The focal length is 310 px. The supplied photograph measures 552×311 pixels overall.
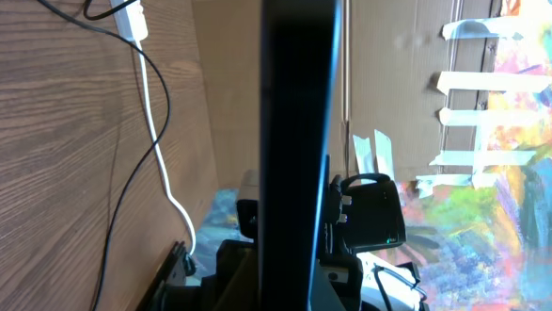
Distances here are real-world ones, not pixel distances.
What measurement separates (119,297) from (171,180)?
0.867 feet

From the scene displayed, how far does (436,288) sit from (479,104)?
0.722m

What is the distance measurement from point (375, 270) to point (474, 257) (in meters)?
0.973

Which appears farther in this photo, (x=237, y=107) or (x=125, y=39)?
(x=237, y=107)

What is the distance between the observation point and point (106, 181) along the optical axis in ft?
1.423

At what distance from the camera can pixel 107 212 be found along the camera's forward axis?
1.416 ft

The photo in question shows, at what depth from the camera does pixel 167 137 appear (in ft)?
2.149

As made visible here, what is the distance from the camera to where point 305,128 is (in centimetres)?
4.7

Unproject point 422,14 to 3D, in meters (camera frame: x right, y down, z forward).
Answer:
(0.409, -0.393, 0.856)

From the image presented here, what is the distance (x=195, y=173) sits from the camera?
0.813 metres

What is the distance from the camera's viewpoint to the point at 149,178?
1.844 feet

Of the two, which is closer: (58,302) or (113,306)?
(58,302)

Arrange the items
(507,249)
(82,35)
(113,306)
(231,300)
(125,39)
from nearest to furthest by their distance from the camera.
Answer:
(231,300), (82,35), (113,306), (125,39), (507,249)

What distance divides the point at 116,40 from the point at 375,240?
1.558 ft

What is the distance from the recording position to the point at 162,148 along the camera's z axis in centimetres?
61.9

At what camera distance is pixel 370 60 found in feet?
2.949

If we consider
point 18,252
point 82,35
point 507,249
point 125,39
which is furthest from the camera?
point 507,249

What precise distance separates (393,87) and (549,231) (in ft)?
2.596

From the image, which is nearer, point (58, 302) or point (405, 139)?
point (58, 302)

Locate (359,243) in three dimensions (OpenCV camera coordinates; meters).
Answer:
(0.072, 0.076, 0.264)

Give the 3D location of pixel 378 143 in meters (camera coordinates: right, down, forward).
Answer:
(0.328, -0.038, 0.984)

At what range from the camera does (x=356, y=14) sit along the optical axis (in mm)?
861

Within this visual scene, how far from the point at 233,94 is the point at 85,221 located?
645 mm
